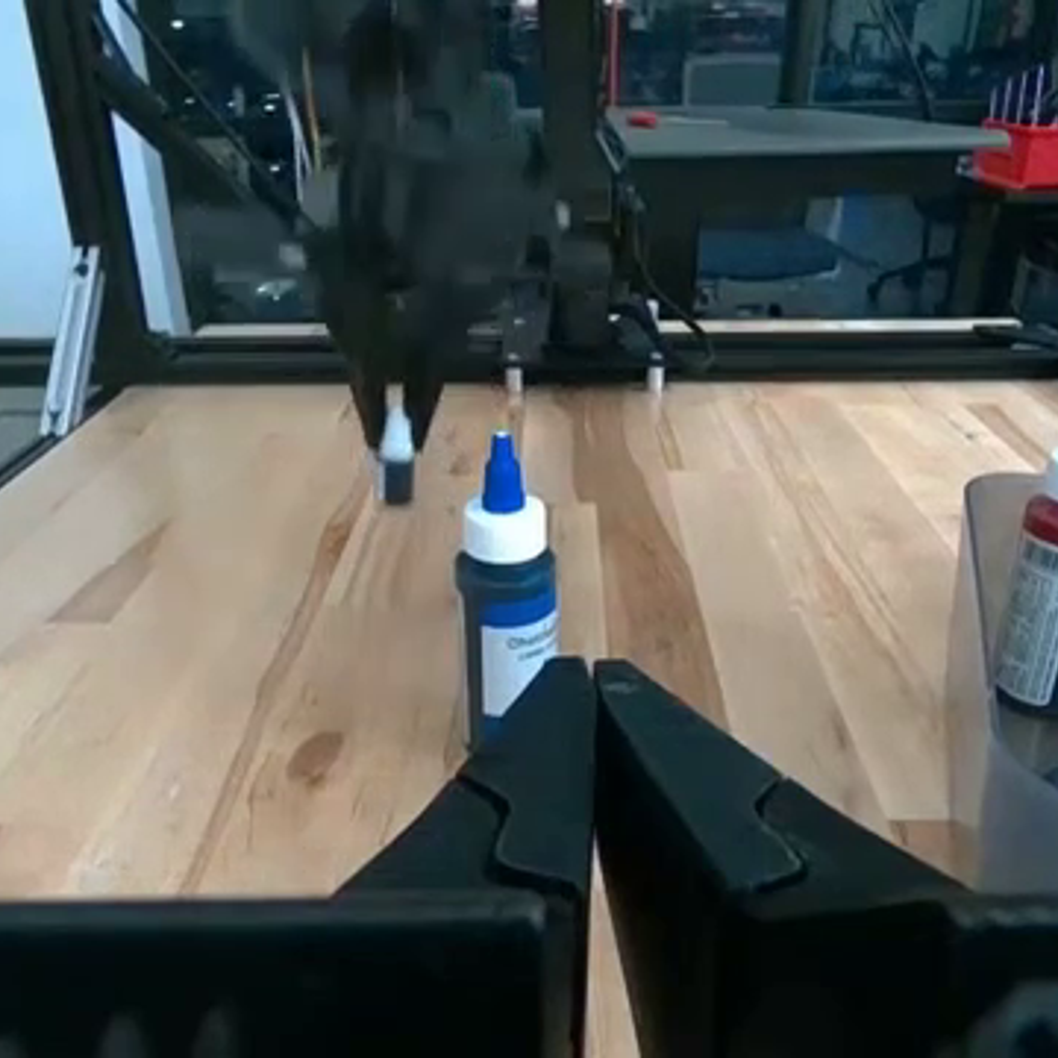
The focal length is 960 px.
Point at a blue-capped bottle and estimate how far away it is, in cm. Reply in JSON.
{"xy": [506, 559], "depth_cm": 30.8}
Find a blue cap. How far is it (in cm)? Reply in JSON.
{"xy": [501, 501], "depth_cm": 30.7}
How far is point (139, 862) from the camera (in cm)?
30.6
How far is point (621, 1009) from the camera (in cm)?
25.5
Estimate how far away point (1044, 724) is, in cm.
34.9
